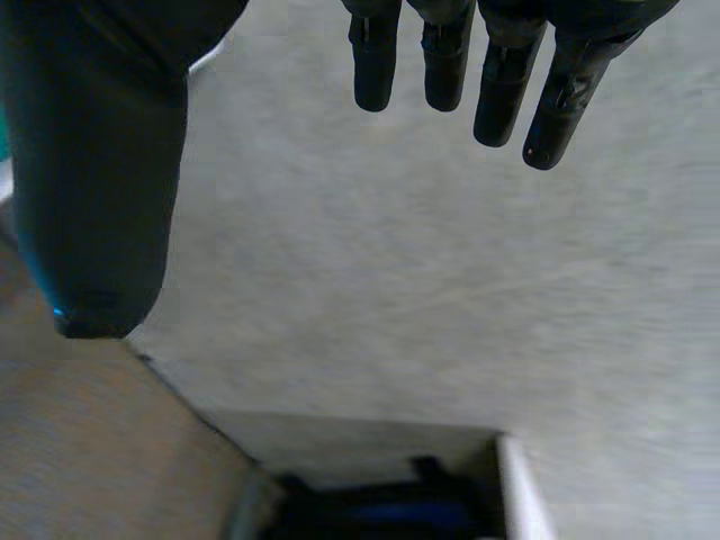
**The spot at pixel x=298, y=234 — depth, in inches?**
The spot at pixel x=298, y=234 sits about 30.5 in away.

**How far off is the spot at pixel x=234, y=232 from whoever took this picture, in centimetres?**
Looks like 79.6 cm.

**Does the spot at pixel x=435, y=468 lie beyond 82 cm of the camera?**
Yes.

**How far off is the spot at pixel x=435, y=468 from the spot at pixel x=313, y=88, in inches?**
That's roughly 41.0 in.

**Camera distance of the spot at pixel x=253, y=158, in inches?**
The spot at pixel x=253, y=158 sits about 27.3 in away.

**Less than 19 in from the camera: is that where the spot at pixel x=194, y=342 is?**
No.

